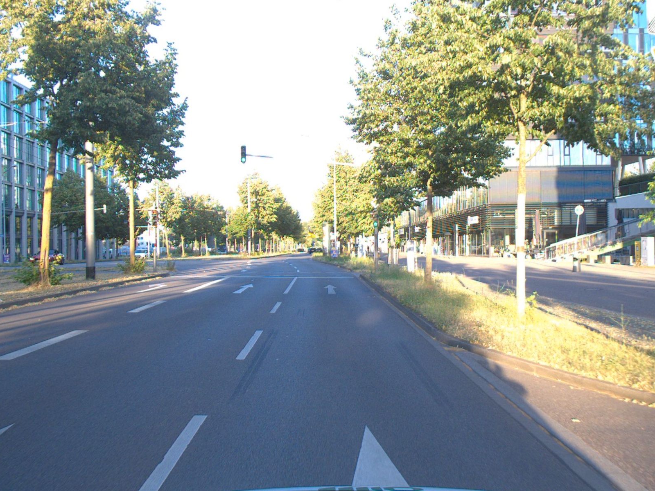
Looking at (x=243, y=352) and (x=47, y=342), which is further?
(x=47, y=342)

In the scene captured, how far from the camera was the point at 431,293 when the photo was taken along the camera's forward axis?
17.0 meters

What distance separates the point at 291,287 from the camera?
2304 centimetres

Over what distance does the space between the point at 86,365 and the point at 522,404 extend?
17.4 ft

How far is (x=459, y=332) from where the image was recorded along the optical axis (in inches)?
408

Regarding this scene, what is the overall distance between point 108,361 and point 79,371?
655 millimetres

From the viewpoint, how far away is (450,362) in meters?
8.62

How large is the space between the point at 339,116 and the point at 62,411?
49.9 ft

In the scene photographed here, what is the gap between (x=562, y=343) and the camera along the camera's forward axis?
875cm

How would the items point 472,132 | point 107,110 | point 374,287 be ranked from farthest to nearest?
point 374,287 > point 107,110 > point 472,132

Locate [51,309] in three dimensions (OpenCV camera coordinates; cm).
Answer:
(-626, 140, 1510)

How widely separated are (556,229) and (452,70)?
189ft

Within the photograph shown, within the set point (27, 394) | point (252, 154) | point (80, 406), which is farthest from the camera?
point (252, 154)

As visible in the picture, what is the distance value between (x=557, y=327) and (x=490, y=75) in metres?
3.95

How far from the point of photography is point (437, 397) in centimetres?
667

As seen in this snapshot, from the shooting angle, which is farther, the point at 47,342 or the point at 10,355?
the point at 47,342

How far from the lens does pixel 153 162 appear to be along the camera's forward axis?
31973 millimetres

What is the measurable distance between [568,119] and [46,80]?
15890mm

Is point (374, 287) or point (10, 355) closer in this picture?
point (10, 355)

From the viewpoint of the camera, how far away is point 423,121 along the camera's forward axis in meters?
19.7

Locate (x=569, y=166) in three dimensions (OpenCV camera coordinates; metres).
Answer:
(23.35, -7.22, 63.35)

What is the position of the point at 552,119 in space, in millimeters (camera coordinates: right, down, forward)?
(3885, -2072, 11329)

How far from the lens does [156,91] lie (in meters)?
21.6
